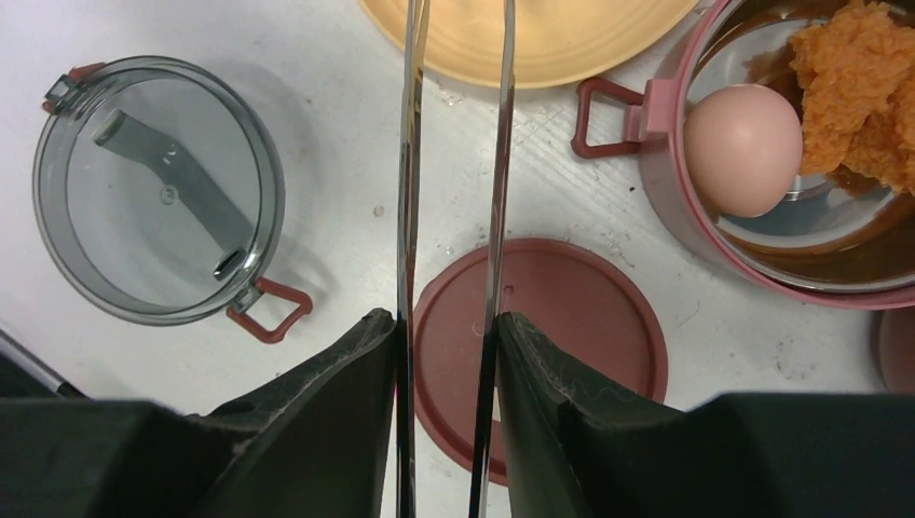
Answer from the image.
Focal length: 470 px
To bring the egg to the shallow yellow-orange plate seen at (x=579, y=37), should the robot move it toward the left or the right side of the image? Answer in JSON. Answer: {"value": "left"}
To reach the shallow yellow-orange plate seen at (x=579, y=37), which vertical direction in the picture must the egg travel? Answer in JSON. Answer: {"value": "up"}
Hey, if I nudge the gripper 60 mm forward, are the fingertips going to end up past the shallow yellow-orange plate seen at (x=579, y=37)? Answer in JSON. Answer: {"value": false}
